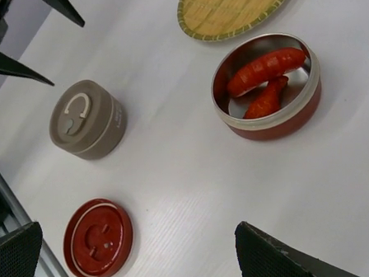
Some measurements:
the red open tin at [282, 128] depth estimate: 13.7 in
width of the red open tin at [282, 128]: 4.5 in
